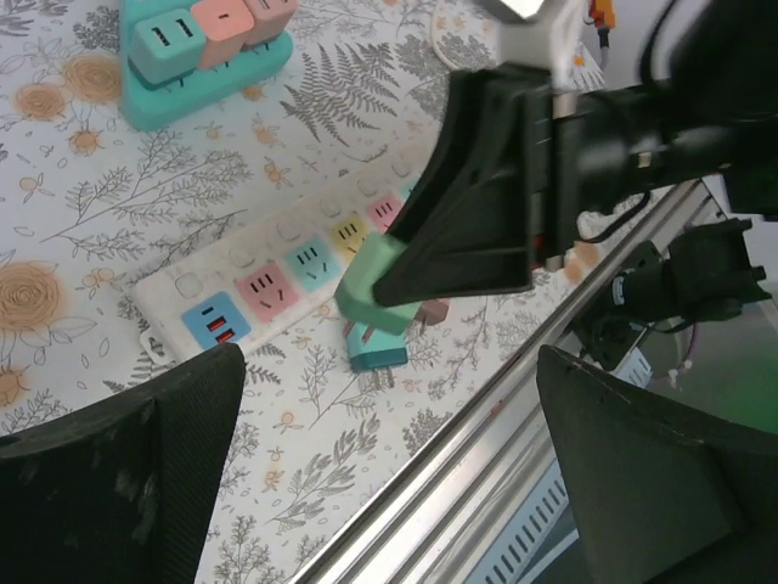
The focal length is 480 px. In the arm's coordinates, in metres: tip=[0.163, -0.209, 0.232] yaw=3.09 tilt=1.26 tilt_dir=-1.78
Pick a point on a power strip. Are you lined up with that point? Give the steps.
Power strip: at (261, 286)
Where the gripper would land if lowered vertically: (250, 416)
Gap right in the image ≈ -0.007 m, after correcting for the viewing angle (in raw pixels, the point is right of the landing spot)
Gap up in the image ≈ 0.087 m
Image right, in the arm's axes = (cos(yaw), sin(yaw)) = (cos(3.09), sin(3.09)) = (-0.999, 0.052)
Image up, in the arm's axes = (-sin(yaw), cos(yaw)) = (-0.052, -0.999)
Move = gap right × image right + gap up × image up = -0.007 × (-0.999, 0.052) + 0.087 × (-0.052, -0.999) = (0.002, -0.087) m
Goal = tip + move = (0.163, -0.209) + (0.002, -0.087) = (0.165, -0.296) m
Distance to move = √(0.002² + (-0.087)²) = 0.087 m
Lined up (within 0.02 m)? 0.087 ≥ 0.02, so no
